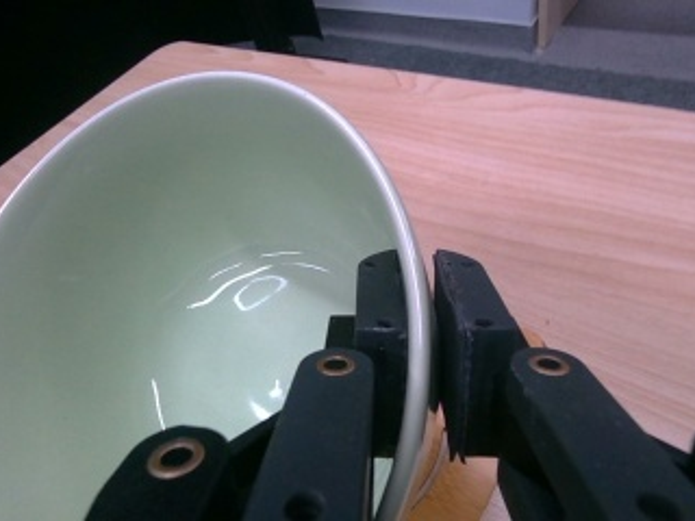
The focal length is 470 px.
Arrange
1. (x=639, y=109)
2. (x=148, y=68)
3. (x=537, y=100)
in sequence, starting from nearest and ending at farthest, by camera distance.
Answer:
(x=639, y=109) → (x=537, y=100) → (x=148, y=68)

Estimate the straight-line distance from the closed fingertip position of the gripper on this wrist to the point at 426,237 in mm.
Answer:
136

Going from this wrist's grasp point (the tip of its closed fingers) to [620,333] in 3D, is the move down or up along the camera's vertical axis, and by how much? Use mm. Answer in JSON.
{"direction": "down", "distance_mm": 21}

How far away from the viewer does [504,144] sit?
270mm

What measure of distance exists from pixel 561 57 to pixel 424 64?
397 mm

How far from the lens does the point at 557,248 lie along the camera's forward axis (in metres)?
0.22

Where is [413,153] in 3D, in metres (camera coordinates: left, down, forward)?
(-0.041, -0.066, 0.286)

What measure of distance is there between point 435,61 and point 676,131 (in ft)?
4.29

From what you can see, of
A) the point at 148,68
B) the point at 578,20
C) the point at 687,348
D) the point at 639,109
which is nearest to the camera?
the point at 687,348

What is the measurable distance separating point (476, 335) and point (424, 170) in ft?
0.70

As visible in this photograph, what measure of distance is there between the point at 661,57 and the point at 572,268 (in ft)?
4.31

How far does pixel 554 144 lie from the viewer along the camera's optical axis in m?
0.26

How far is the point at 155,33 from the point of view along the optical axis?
1.20 meters

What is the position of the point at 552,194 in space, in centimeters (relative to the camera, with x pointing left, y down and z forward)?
(-10.7, -3.4, 23.8)

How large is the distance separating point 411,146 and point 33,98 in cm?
102.5

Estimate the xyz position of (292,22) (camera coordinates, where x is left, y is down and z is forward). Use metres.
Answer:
(0.161, -0.703, 1.399)

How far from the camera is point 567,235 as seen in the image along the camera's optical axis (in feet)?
0.72

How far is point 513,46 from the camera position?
4.476 feet

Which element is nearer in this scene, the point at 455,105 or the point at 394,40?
the point at 455,105

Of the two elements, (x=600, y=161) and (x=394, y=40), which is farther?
(x=394, y=40)

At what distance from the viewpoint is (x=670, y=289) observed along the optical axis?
190 mm

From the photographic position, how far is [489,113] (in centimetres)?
29.1

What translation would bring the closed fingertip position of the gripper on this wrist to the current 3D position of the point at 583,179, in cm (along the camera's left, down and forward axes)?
(-10.8, -5.1, 12.7)

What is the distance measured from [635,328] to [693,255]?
48 mm

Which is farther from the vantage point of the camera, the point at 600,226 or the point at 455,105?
the point at 455,105

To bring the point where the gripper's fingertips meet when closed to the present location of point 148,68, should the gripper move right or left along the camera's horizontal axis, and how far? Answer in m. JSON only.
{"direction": "left", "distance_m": 0.205}

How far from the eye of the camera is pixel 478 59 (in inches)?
54.36
